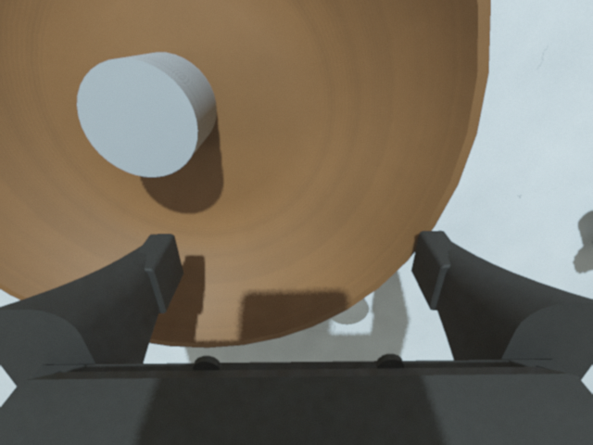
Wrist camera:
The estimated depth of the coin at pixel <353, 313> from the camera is 17.9 centimetres.
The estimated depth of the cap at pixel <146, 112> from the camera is 9.2 centimetres.
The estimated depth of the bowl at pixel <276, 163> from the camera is 13.1 centimetres.
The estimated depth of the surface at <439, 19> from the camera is 8.5 centimetres.
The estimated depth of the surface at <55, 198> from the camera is 12.9 centimetres.
